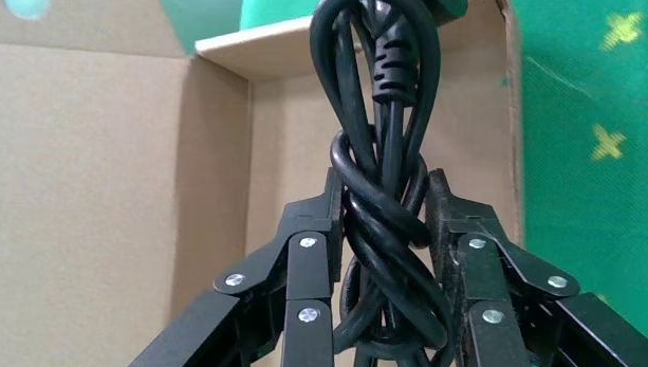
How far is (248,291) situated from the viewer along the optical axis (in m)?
0.102

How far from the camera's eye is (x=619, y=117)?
17.1cm

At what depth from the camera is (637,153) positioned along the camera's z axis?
0.551ft

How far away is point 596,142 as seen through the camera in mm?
176

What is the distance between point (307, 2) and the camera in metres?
0.245

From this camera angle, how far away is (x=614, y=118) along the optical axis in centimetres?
17.3

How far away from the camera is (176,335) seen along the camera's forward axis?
0.295 feet
